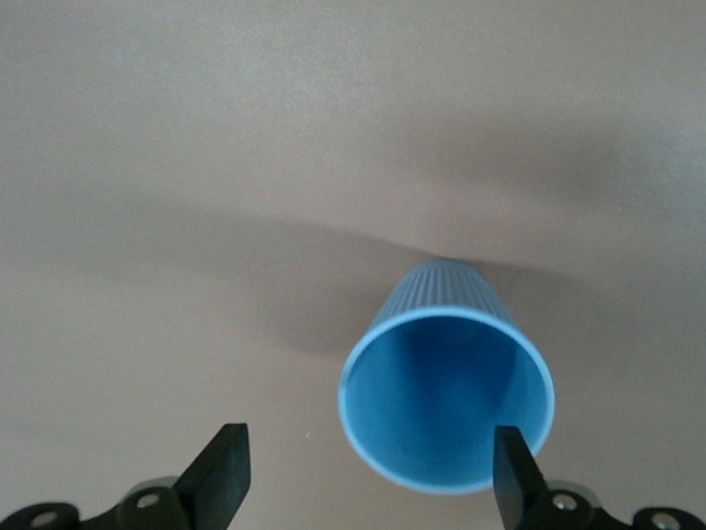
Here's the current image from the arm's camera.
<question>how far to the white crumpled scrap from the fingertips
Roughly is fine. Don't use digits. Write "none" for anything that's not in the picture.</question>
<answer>none</answer>
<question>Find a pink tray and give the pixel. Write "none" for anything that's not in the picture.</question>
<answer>none</answer>
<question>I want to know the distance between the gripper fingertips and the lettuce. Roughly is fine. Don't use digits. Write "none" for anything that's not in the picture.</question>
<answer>none</answer>
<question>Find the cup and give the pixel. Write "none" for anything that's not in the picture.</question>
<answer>(x=448, y=390)</answer>
